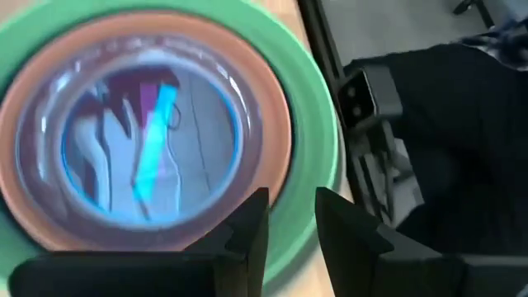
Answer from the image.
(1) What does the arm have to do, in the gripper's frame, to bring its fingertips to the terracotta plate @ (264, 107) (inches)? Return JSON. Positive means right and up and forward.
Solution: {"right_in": -0.5, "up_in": 0.6, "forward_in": 4.3}
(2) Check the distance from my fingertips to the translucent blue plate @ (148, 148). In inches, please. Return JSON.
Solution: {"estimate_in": 5.0}
